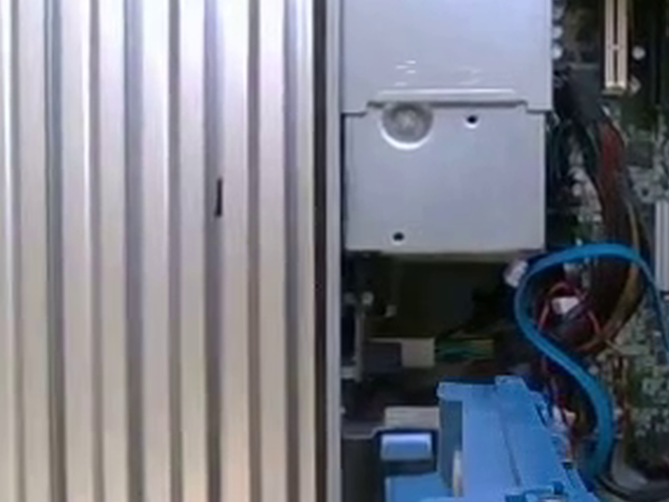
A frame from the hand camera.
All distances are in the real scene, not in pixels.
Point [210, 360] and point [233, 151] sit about 103 millimetres from each other.
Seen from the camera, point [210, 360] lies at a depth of 464 millimetres.
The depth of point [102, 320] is 470 millimetres.
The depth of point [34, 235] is 475 millimetres.
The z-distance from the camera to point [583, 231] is 419 millimetres.
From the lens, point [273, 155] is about 469 millimetres away.
